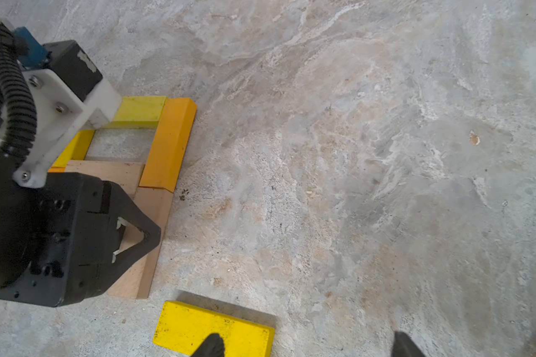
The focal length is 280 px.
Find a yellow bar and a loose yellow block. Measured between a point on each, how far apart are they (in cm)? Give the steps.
Yellow bar: at (138, 110), depth ≈ 30.1 cm
Loose yellow block: at (194, 325), depth ≈ 21.7 cm
Offset in the image plane ≈ 19.9 cm
Depth offset = 30.1 − 21.7 = 8.4 cm
Total distance = √(offset in the image plane² + depth offset²) = √(19.9² + 8.4²) = 21.6 cm
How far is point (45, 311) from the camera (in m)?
0.261
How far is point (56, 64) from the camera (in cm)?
16.9
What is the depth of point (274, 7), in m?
0.332
